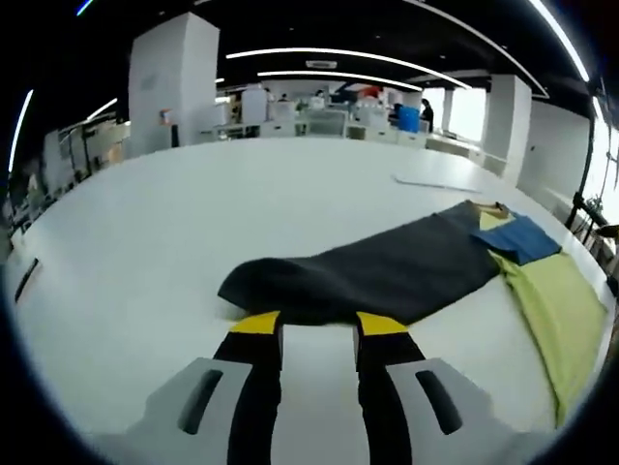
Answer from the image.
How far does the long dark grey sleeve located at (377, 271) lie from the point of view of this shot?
19.0 cm
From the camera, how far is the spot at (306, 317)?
14.9 cm
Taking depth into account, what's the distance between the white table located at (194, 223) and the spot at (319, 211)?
19.1 cm
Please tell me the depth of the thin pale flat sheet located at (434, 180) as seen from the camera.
47.0 cm
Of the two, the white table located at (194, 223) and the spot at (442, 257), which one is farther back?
the white table located at (194, 223)
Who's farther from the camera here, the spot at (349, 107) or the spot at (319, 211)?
the spot at (349, 107)
